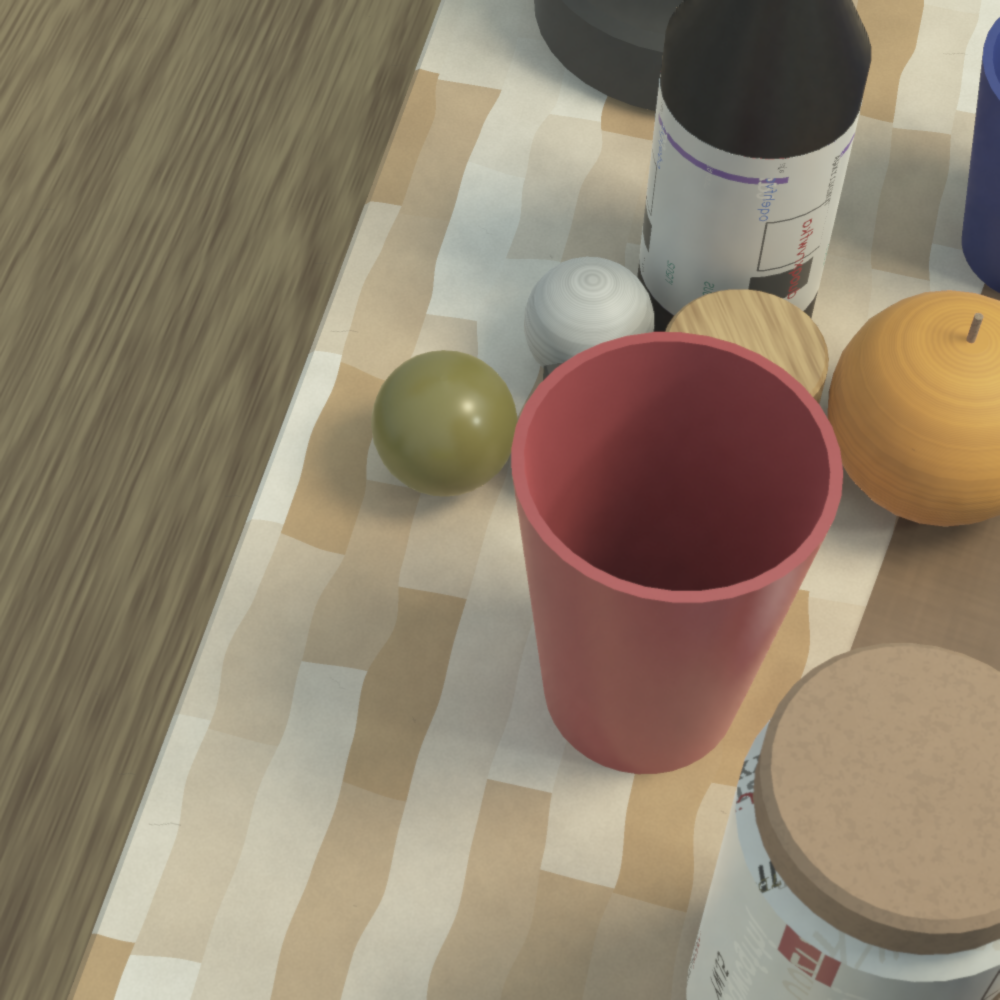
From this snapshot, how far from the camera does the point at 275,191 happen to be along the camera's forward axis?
162.5 centimetres

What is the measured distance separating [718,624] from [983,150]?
22.0cm

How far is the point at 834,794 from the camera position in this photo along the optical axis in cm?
39.3

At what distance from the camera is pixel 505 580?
0.576 meters

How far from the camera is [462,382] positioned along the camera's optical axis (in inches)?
22.18

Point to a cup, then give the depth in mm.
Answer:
[671,512], 535 mm

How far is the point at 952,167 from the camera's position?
67.2 centimetres

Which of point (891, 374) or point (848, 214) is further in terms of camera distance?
point (848, 214)

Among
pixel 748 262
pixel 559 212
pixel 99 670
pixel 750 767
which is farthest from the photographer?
pixel 99 670

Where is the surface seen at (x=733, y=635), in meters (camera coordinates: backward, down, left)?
(-0.467, 0.032, -0.055)

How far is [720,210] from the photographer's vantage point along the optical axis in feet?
1.861

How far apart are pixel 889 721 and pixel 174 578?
3.472ft

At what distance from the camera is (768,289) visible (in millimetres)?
594

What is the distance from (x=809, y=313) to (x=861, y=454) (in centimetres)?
8.0

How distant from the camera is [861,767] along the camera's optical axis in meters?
0.396

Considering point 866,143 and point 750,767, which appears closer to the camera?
point 750,767

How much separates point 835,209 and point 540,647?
0.168 meters

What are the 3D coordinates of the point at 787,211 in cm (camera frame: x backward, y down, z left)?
(-56.6, -8.2, -8.2)
